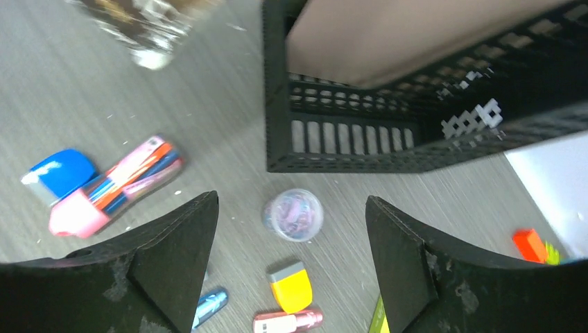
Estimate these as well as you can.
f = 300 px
The yellow eraser at pixel <288, 280> has a width of 4.4 cm.
The orange sharpener at pixel <530, 244> and the yellow eraser at pixel <288, 280> sit about 42.7 cm from each other.
